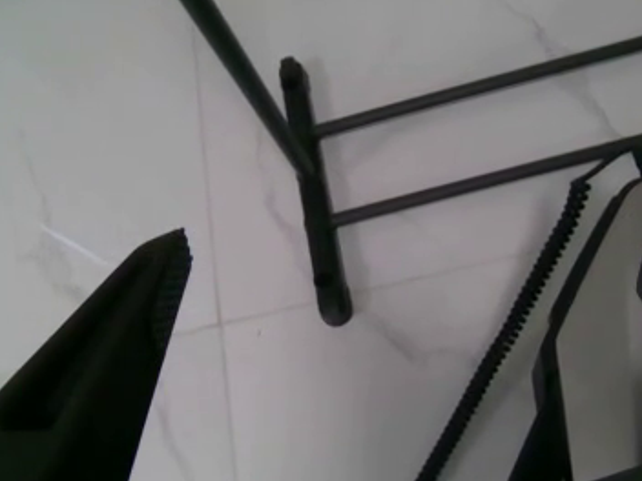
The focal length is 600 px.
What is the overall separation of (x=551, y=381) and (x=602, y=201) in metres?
0.347

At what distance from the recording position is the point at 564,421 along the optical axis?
1.484ft

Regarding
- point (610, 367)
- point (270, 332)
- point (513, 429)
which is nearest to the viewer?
point (610, 367)

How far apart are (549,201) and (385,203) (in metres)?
0.215

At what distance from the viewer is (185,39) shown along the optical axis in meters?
1.000

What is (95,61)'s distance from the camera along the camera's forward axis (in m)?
1.028

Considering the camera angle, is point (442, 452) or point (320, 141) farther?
point (320, 141)

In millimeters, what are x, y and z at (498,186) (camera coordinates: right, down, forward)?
(236, -71, 771)

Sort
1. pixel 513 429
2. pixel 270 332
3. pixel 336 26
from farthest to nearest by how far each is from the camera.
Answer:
pixel 336 26, pixel 270 332, pixel 513 429

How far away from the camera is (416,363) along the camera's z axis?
2.378 ft

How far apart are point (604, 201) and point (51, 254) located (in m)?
0.785

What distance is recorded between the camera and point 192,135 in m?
0.928

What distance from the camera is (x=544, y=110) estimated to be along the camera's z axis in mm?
792

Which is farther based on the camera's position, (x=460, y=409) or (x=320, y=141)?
(x=320, y=141)

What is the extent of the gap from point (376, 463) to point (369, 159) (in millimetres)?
406

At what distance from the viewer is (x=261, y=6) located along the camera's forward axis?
3.227 ft

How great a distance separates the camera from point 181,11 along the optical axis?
102.1 cm

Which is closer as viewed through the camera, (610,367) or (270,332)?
(610,367)

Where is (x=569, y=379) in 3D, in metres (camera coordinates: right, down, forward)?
(0.200, 0.112, 0.457)

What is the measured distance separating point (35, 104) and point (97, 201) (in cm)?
23.5

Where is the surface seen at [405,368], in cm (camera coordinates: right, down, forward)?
(10.7, 16.0, 72.6)

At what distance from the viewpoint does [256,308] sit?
804mm

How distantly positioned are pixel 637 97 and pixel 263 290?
56.3 cm
